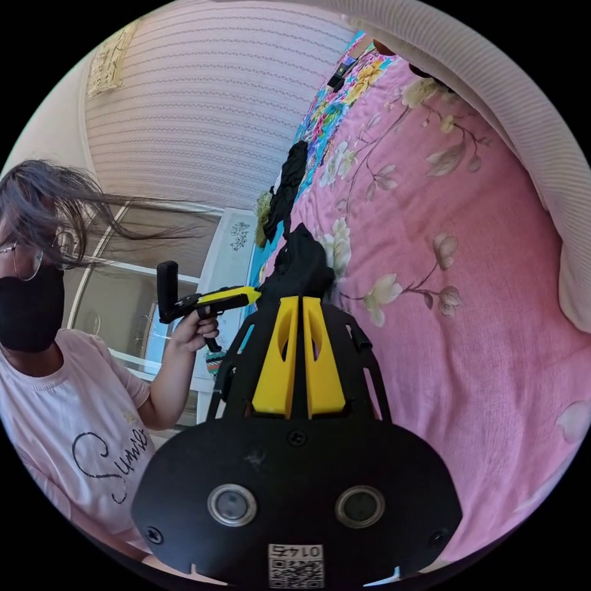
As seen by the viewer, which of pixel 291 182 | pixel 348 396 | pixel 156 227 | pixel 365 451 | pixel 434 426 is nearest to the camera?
pixel 365 451

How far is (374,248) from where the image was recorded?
0.240 metres

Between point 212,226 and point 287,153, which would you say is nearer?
point 287,153

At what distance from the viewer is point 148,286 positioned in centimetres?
171.1

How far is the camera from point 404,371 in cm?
15.1

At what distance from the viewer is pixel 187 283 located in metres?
1.725

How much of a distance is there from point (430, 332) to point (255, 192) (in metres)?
2.312

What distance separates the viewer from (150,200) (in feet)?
5.697

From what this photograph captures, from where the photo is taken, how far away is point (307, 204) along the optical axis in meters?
0.559

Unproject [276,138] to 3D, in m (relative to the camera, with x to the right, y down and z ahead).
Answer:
(-0.189, -1.527, 1.343)

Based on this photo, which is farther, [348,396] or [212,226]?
[212,226]

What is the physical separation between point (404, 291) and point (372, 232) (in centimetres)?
11.8

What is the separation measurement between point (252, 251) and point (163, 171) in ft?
4.969

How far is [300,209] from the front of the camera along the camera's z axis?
60.3 centimetres

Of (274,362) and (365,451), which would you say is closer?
(365,451)

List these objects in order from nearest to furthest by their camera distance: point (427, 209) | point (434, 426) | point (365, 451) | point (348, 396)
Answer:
point (365, 451) < point (348, 396) < point (434, 426) < point (427, 209)

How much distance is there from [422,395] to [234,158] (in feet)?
7.302

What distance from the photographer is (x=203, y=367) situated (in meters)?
1.421

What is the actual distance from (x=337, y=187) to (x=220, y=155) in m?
1.878

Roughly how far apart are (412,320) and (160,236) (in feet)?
8.563

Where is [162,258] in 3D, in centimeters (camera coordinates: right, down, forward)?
(-156.8, -43.8, 174.8)

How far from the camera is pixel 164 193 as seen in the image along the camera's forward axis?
1736 millimetres

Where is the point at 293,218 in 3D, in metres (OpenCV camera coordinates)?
(-0.010, -0.318, 0.694)
